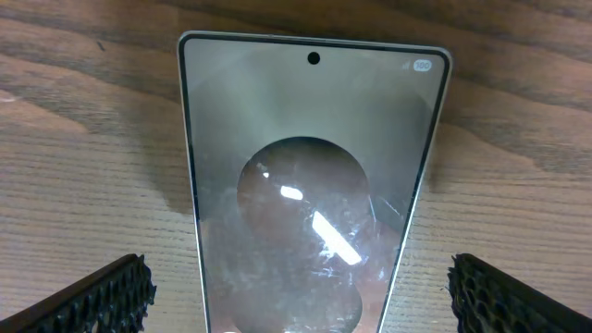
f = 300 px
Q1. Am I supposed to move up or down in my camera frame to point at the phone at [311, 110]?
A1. up

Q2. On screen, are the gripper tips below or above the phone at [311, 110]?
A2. below

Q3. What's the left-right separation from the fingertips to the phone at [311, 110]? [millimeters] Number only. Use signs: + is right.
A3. 5

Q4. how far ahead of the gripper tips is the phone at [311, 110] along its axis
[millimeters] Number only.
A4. 22

